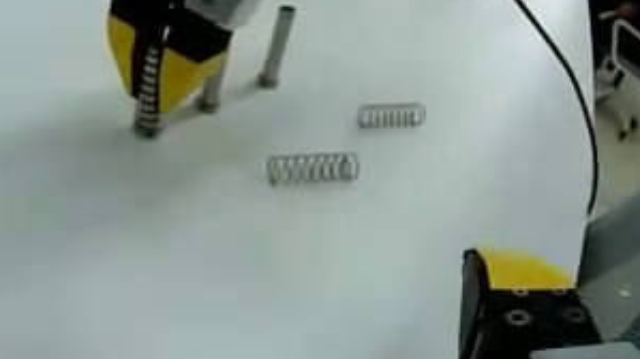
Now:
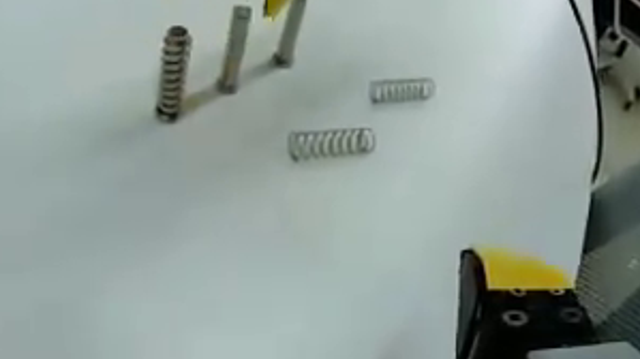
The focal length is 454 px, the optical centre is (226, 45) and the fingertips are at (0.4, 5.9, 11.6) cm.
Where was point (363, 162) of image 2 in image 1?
[348, 188]
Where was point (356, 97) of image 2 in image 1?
[343, 121]
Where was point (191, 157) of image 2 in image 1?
[174, 174]
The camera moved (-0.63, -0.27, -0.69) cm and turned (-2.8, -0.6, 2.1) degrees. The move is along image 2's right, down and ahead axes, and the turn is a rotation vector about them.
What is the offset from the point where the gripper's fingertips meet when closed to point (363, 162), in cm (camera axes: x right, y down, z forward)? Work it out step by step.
Match in image 1: (348, 188)
Lens distortion: small
Without the rotation = (348, 188) rotated by (2.8, 0.6, -2.1) degrees = (356, 160)
Disparity in x = 356 - 363 = -7 px, too small to triangulate
Depth by eye ≈ 25.5 cm
Right of the camera ≈ 8.2 cm
Down from the camera ≈ 7.0 cm
Offset = (right, down, depth) - fingertips = (8.2, 7.0, 25.5) - (0.4, 5.9, 11.6) = (7.8, 1.1, 13.9) cm
Between the fingers? no
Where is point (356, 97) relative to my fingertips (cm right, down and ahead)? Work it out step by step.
Match in image 1: (343, 121)
Lens distortion: small
Without the rotation = (343, 121) rotated by (2.8, 0.6, -2.1) degrees = (350, 94)
Disparity in x = 350 - 356 = -6 px, too small to triangulate
Depth by eye ≈ 31.0 cm
Right of the camera ≈ 9.2 cm
Down from the camera ≈ 3.7 cm
Offset = (right, down, depth) - fingertips = (9.2, 3.7, 31.0) - (0.4, 5.9, 11.6) = (8.8, -2.2, 19.4) cm
Between the fingers? no
